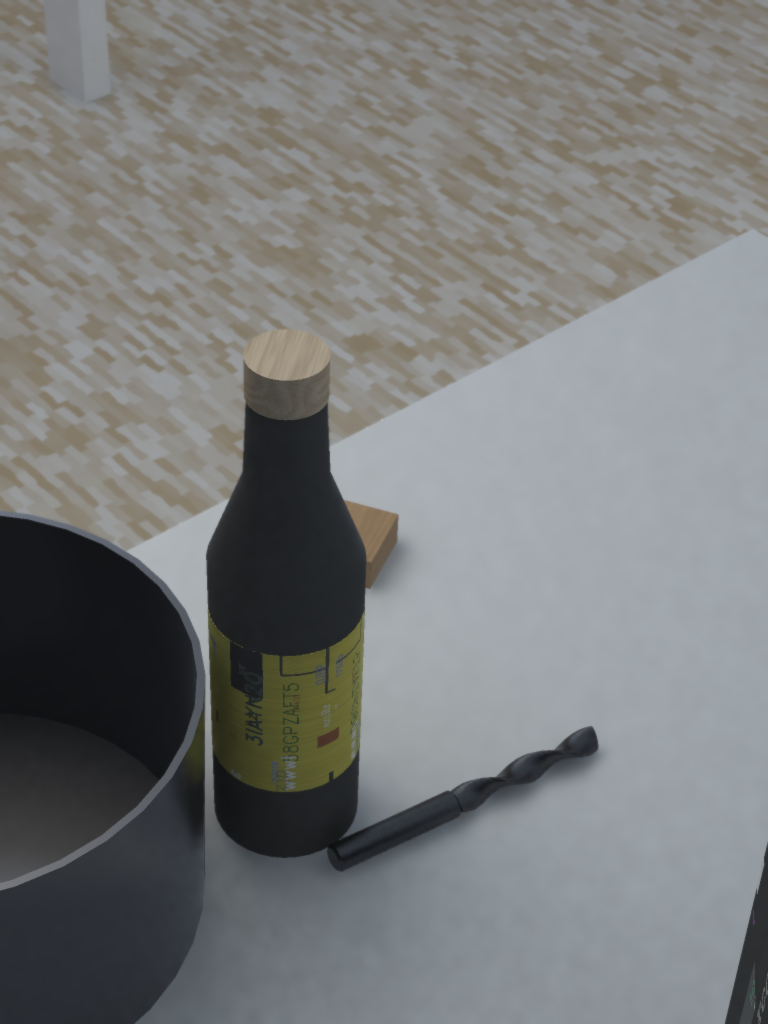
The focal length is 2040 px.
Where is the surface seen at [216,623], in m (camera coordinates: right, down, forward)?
(-0.063, 0.042, 0.763)

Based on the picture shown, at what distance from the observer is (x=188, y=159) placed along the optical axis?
8.687ft

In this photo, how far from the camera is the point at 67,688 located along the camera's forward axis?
862 millimetres

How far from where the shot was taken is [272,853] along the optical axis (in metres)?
0.828

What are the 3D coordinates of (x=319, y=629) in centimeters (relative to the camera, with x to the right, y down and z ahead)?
(-2.4, 4.3, 75.0)

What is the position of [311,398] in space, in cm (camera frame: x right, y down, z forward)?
(-2.5, -3.9, 69.9)

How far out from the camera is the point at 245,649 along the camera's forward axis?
2.484 ft

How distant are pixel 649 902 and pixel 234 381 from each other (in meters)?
1.526

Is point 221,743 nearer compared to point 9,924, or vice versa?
point 9,924

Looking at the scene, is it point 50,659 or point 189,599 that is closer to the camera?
point 50,659

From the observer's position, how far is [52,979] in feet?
2.334

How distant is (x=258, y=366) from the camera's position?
69.6 cm

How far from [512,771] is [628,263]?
1.707 meters

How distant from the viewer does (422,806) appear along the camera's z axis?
0.837 m

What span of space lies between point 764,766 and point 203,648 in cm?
25.3

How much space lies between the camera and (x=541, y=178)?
8.662 ft

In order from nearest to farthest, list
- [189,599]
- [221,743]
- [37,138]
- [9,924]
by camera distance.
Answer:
[9,924] → [221,743] → [189,599] → [37,138]

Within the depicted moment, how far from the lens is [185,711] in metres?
0.794

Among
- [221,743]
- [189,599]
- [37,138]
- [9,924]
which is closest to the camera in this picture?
[9,924]

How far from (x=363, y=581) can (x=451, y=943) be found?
152 millimetres

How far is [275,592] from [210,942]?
0.504ft

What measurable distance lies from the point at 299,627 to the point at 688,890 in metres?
0.205
